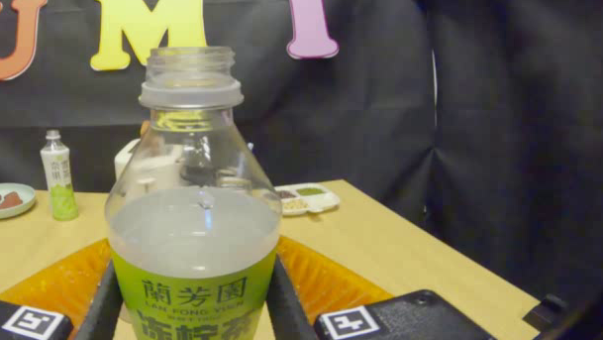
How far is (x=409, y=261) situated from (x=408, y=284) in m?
0.069

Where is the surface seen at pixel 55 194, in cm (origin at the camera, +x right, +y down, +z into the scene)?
(-46.3, 8.1, 48.9)

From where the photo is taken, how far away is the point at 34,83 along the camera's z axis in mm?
600

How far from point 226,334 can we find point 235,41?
0.832 metres

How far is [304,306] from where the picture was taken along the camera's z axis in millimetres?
98

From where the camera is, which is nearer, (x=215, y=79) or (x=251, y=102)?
(x=215, y=79)

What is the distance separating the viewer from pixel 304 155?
3.084 ft

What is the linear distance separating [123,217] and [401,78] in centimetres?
100.5

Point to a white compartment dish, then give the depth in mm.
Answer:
[308, 198], 717 mm

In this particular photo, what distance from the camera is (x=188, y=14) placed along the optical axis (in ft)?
2.362

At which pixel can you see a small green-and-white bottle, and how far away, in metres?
(59, 176), 0.485 metres

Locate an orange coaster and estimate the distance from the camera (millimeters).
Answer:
(50, 286), 79 millimeters

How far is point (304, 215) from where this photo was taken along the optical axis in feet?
2.167

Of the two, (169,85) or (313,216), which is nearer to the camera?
(169,85)

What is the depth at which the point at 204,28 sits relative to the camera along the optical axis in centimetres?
74.5

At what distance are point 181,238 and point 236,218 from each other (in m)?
0.018

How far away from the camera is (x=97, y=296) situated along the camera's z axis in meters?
0.085

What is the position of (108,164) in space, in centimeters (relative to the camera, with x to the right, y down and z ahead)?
(-50.5, -0.2, 73.9)

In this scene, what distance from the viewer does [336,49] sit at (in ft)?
2.897

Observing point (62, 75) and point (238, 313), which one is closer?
point (238, 313)
